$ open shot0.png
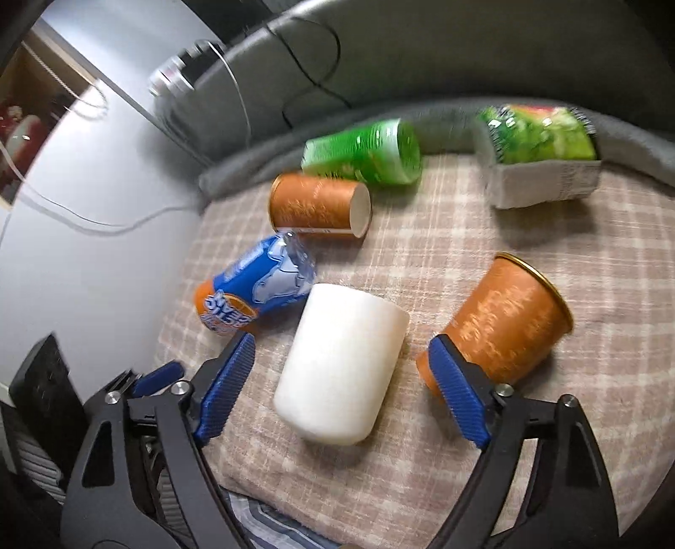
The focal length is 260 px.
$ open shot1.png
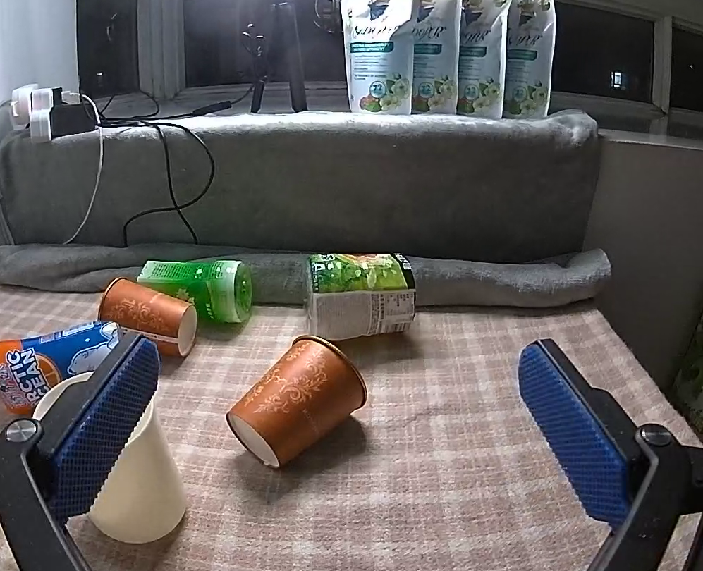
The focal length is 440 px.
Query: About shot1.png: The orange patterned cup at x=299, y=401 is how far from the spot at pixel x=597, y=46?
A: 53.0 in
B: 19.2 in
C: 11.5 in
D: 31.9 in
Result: A: 53.0 in
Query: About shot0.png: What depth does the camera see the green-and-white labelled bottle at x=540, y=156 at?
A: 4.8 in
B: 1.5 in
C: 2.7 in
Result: A: 4.8 in
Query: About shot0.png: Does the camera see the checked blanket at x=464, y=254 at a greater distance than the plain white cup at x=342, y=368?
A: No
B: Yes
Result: B: Yes
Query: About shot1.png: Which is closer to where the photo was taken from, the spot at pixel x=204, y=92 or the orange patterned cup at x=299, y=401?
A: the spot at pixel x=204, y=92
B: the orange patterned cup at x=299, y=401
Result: B: the orange patterned cup at x=299, y=401
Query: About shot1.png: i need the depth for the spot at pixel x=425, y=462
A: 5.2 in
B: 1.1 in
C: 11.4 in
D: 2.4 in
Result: C: 11.4 in
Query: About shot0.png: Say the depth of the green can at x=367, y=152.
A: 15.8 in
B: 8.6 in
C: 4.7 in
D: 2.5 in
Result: B: 8.6 in
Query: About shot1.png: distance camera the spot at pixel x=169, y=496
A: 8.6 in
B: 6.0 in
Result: A: 8.6 in
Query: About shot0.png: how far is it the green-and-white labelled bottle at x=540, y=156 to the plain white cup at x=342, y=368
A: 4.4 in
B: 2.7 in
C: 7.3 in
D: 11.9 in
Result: C: 7.3 in
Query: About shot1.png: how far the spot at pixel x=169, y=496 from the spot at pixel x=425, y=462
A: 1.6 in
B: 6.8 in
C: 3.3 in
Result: B: 6.8 in
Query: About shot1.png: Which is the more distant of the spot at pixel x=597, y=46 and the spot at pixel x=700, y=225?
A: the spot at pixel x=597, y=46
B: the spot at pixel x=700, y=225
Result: A: the spot at pixel x=597, y=46
